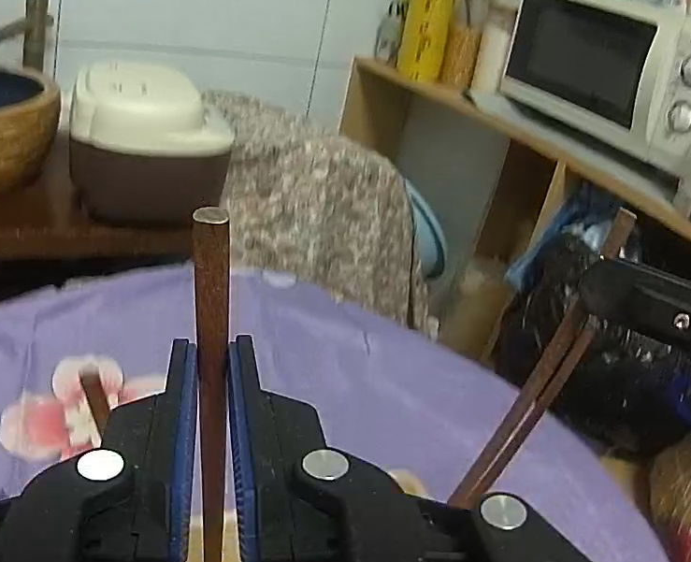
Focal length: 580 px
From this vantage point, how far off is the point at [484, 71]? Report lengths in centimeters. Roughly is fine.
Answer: approx. 111 centimeters
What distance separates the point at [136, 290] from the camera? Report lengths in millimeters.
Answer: approx. 581 millimeters
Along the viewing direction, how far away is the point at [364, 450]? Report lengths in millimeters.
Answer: approx. 499 millimeters
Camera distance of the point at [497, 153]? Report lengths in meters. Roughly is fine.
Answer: approx. 1.21 meters
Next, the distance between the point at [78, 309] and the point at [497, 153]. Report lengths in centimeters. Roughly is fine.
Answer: approx. 96 centimeters
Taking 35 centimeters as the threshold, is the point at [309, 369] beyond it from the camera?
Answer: yep
